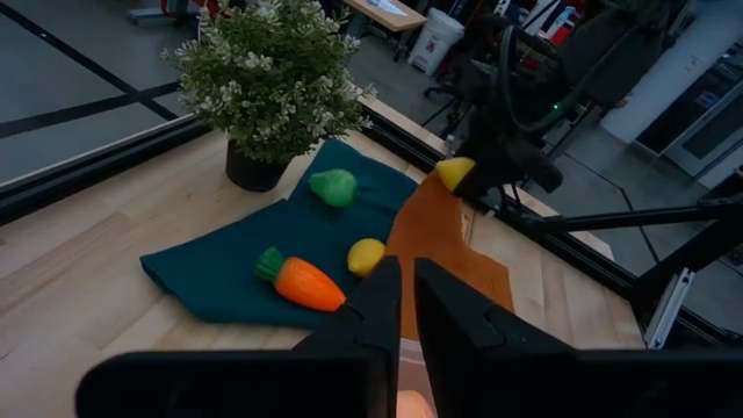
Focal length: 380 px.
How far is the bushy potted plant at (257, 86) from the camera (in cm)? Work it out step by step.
Physical size: about 15.0 cm
Opposite edges: (203, 120), (340, 35)
Apparent size = sqrt((340 - 203)^2 + (120 - 35)^2) = 161 px
Depth = focal length * physical size / apparent size = 380 * 15.0 / 161 = 35.4 cm
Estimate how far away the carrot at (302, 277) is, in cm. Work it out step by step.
Physical size: about 3.6 cm
Opposite edges: (289, 300), (310, 265)
Apparent size = sqrt((310 - 289)^2 + (300 - 265)^2) = 41 px
Depth = focal length * physical size / apparent size = 380 * 3.6 / 41 = 33.4 cm
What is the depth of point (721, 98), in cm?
465.5
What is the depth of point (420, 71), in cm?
441.6
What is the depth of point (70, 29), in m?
2.150
